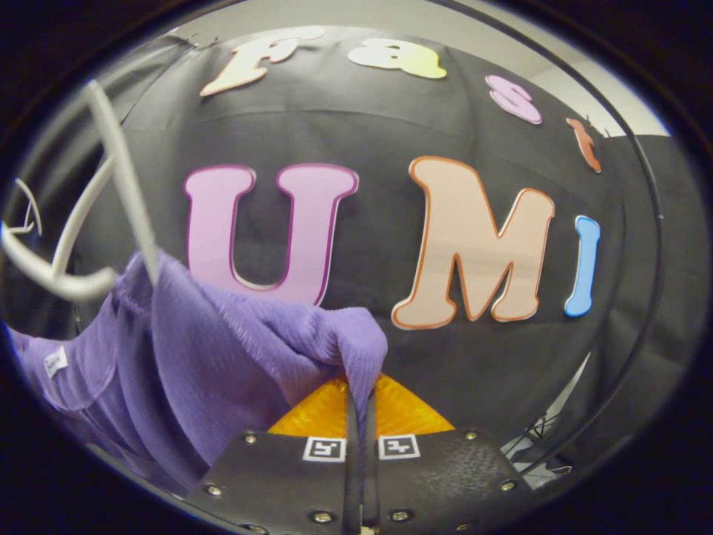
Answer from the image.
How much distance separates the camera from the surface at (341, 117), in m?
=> 0.327
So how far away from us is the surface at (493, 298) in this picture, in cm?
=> 37.5
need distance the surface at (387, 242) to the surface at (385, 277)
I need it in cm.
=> 5.8
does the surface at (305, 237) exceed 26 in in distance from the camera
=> no
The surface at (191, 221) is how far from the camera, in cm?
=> 32.0
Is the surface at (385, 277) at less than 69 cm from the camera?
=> yes
